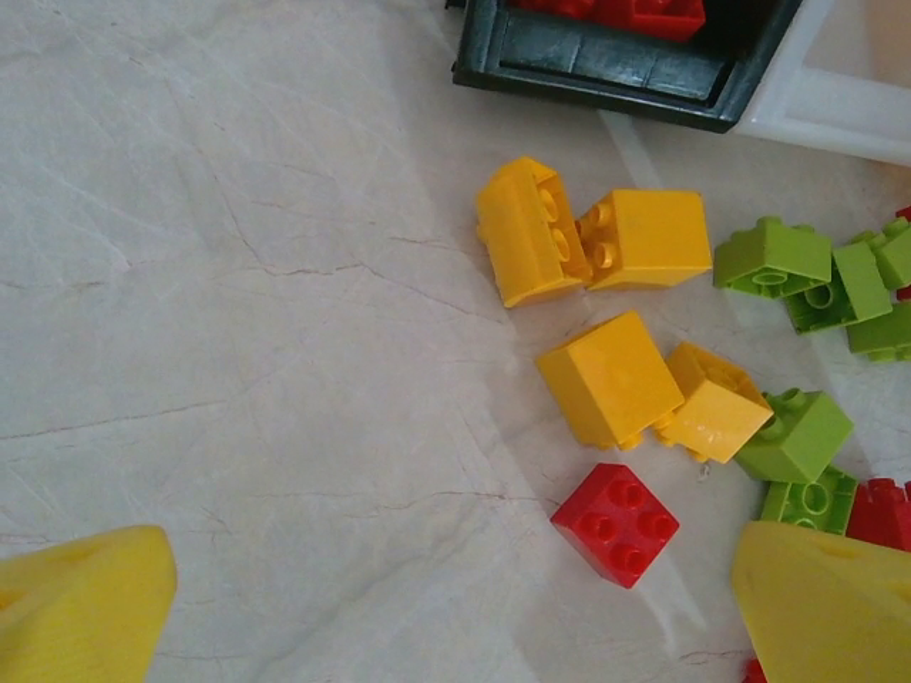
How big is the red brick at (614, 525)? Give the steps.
Physical size ≈ 3.3 cm
Endpoints: (584, 556), (650, 491)
Apparent size = sqrt((650 - 584)^2 + (556 - 491)^2) = 93 px
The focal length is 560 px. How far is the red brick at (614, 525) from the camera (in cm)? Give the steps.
Depth = focal length * physical size / apparent size = 560 * 3.3 / 93 = 19.9 cm
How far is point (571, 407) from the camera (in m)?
0.212
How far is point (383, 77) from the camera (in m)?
0.231
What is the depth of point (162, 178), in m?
0.205
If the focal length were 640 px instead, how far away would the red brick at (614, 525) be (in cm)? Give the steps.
Depth = focal length * physical size / apparent size = 640 * 3.3 / 93 = 22.7 cm
